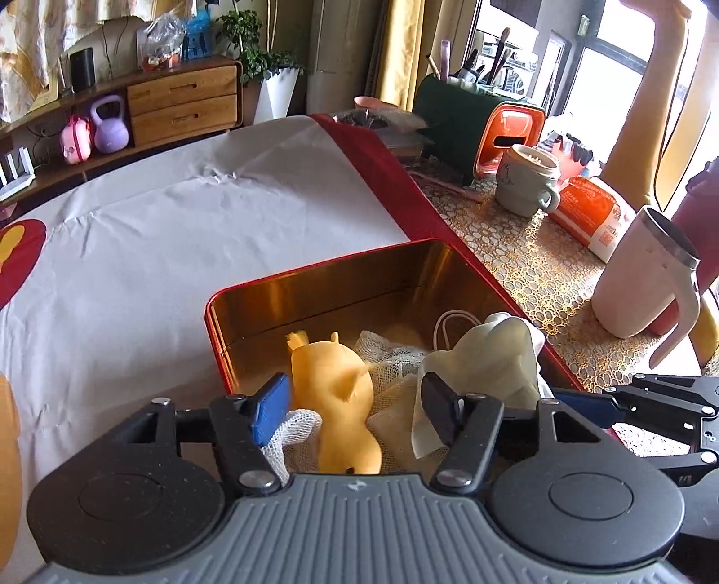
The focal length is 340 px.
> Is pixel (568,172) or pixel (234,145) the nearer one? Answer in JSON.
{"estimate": "pixel (234,145)"}
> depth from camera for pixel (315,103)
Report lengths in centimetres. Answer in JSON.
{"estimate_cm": 148.9}
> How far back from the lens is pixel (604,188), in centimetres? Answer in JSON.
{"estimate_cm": 37.3}
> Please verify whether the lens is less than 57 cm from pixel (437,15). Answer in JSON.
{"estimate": false}
